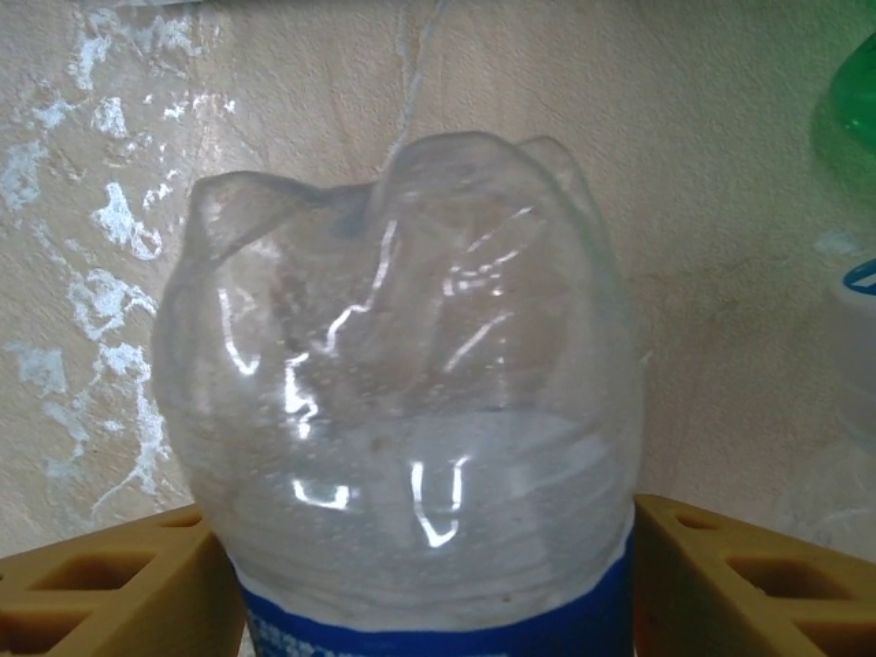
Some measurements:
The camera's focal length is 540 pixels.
With x increasing to the right across the image, is the x-coordinate of the green bottle at (853,89) greater than that of the labelled bottle at (460,516)?
Answer: yes
From the camera's view, which side of the labelled bottle at (460,516) faces away from the green bottle at (853,89), left or right, so a sideways reach there won't hit the green bottle at (853,89)?
Answer: left
Viewed upside down, would the labelled bottle at (460,516) look higher in the photo than the green bottle at (853,89)?
Answer: yes
Counting pixel rows from the top of the image, which of the green bottle at (853,89) or the labelled bottle at (460,516) has the lower row index?
Answer: the green bottle
